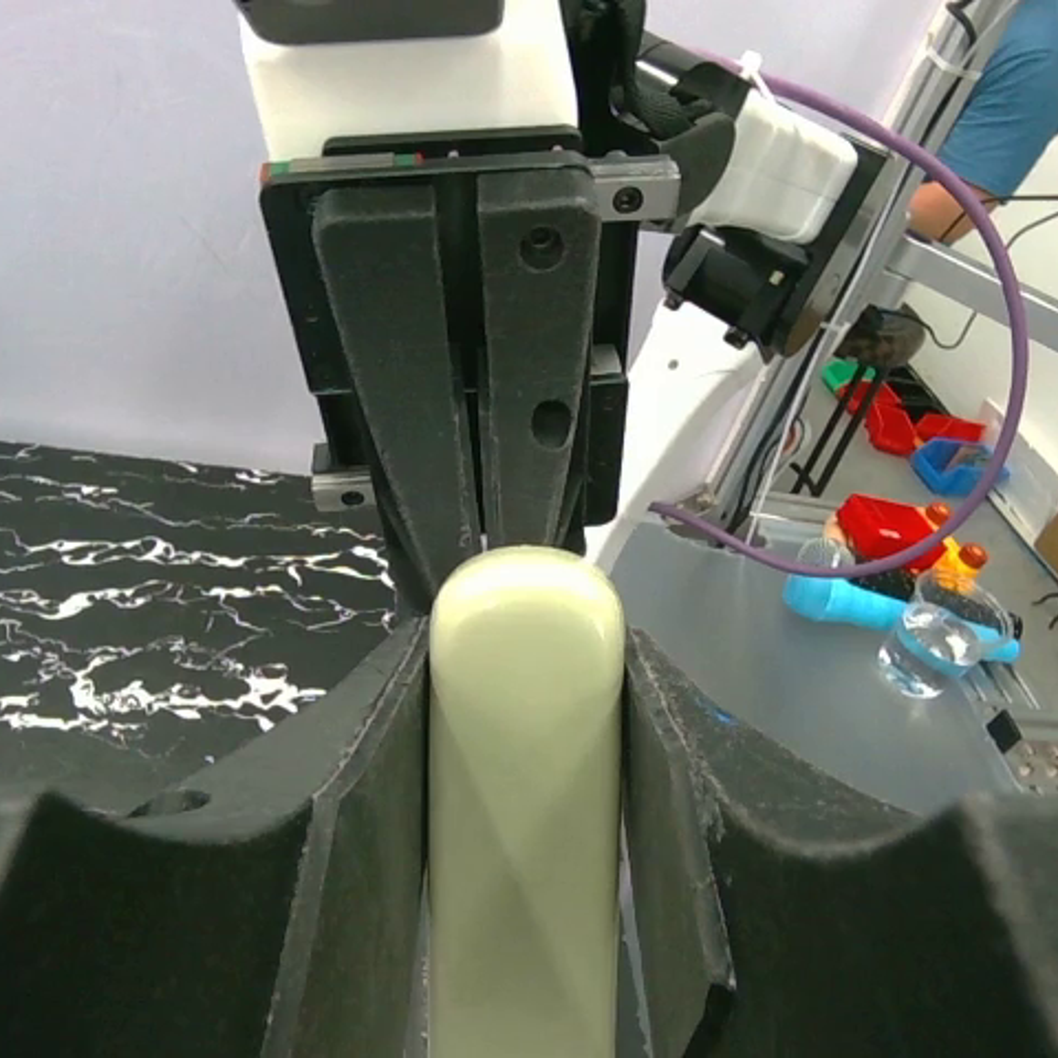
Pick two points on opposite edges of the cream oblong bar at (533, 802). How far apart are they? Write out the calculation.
Real size ≈ 2.6 cm
Edges: (430, 802), (618, 802)
Size in the image = 618 − 430 = 188 px
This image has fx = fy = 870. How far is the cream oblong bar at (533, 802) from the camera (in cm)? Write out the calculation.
Depth = focal length × real size / size in the image = 870 × 2.6 / 188 = 12.0 cm
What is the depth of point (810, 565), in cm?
75.0
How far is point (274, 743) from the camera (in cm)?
9.0
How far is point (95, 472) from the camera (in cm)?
72.0
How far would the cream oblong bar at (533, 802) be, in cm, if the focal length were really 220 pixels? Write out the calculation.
Depth = focal length × real size / size in the image = 220 × 2.6 / 188 = 3.0 cm
